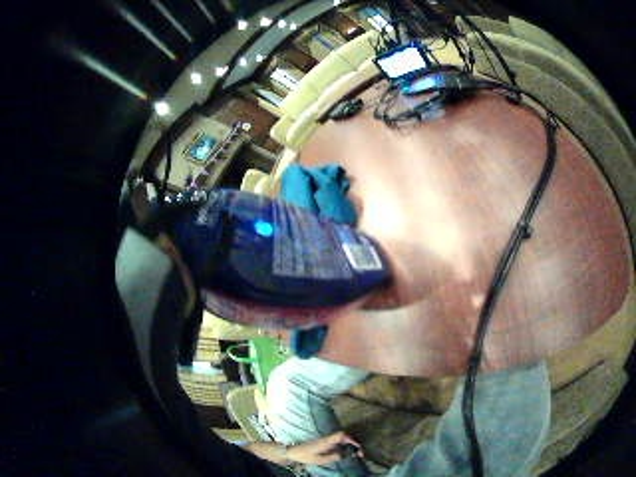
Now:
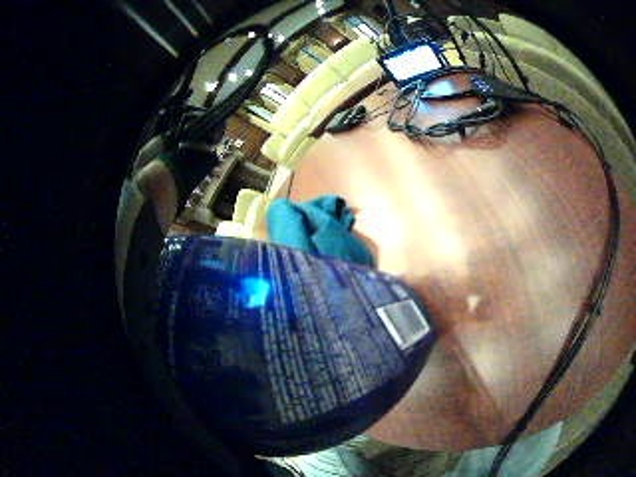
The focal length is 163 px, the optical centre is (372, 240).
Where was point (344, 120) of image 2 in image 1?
[345, 109]
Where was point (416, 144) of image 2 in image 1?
[389, 128]
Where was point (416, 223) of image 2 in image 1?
[381, 180]
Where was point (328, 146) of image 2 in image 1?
[330, 131]
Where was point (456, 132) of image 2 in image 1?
[414, 117]
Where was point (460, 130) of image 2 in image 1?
[417, 116]
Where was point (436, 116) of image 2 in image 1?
[411, 108]
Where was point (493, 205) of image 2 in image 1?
[432, 165]
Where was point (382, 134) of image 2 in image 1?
[370, 121]
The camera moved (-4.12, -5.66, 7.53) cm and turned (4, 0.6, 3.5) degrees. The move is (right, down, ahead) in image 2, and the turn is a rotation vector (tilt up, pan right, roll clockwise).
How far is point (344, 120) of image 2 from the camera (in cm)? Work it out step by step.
Match in image 1: (345, 109)
Lens distortion: too large to triangulate
Estimated depth ≈ 34.2 cm
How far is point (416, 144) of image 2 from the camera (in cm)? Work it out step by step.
Match in image 1: (389, 128)
Lens distortion: too large to triangulate
Estimated depth ≈ 19.5 cm
